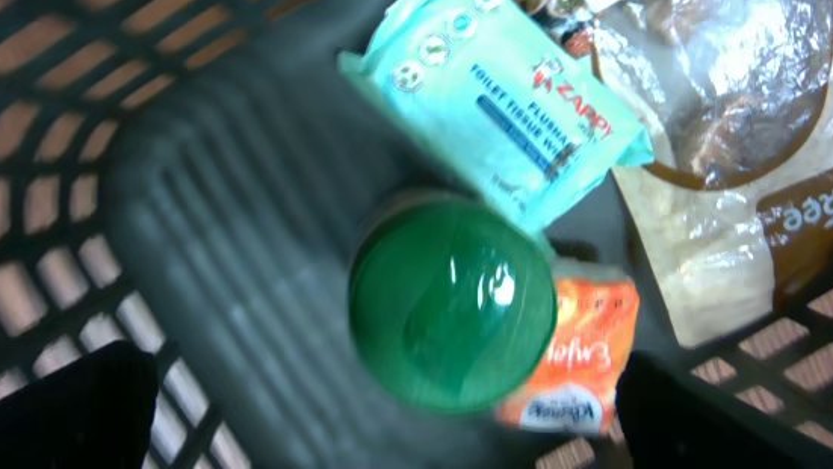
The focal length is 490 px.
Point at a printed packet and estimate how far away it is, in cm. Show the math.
Position in the image: (564, 401)
Edges: (548, 430), (614, 270)
Size in pixels = sqrt((614 - 548)^2 + (430 - 270)^2) = 173 px
Physical size ≈ 7.7 cm
Distance from the camera = focal length * physical size / size in pixels = 490 * 7.7 / 173 = 21.8 cm
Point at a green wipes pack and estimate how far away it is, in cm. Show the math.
Position in the image: (507, 111)
Edges: (397, 2), (587, 191)
Size in pixels = sqrt((587 - 397)^2 + (191 - 2)^2) = 268 px
Physical size ≈ 11.7 cm
Distance from the camera = focal length * physical size / size in pixels = 490 * 11.7 / 268 = 21.4 cm
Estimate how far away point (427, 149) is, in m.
0.22
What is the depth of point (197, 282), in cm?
23.4
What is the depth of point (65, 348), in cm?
17.2
